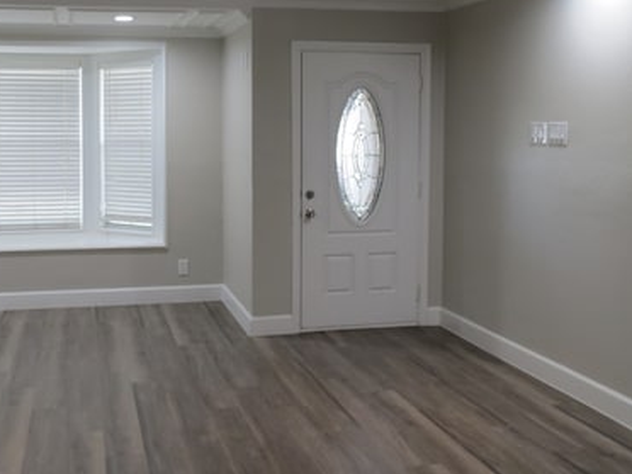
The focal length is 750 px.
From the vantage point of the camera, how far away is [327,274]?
17.7 ft

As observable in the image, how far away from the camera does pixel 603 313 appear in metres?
4.03

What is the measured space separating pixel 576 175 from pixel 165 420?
2.51 metres

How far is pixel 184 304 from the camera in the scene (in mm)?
6192

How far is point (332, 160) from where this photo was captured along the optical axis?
17.4 ft

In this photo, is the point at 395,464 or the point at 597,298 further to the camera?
the point at 597,298

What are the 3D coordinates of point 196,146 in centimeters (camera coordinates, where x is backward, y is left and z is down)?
(-613, 99, -74)

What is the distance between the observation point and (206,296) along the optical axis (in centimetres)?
631

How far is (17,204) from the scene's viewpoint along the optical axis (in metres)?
6.24

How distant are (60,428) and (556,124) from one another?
10.1 feet

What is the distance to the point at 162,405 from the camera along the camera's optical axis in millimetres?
4048

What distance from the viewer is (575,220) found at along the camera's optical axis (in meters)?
4.20

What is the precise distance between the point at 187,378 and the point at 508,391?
1816 mm

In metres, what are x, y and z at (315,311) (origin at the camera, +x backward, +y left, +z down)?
(-5.42, 0.01, 0.52)

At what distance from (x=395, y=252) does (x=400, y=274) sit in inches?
6.6

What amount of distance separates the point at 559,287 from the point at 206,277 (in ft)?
9.80

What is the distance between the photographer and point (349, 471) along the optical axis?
3.38 meters

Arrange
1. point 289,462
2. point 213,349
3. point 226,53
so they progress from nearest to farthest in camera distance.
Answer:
1. point 289,462
2. point 213,349
3. point 226,53

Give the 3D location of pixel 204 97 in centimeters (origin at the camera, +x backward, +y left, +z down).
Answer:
(-610, 92, -115)

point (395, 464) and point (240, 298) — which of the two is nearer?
point (395, 464)

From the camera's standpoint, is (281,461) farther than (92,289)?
No

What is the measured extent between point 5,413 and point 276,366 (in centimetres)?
161

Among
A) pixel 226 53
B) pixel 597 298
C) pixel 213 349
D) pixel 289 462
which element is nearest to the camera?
pixel 289 462
